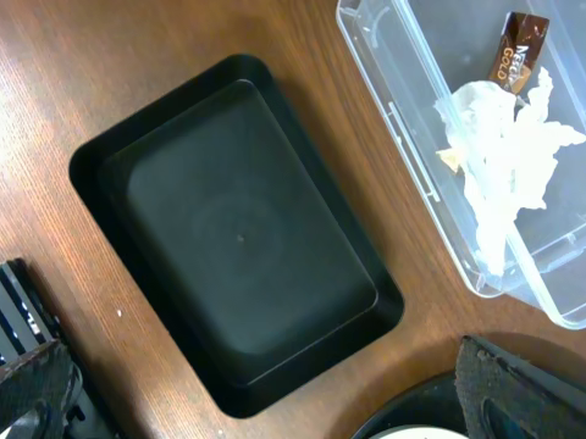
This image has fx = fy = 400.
Q: which one closer to gripper, the shallow black tray @ (208, 190) or the brown wrapper @ (525, 29)?
[a] the shallow black tray [b] the brown wrapper
A: a
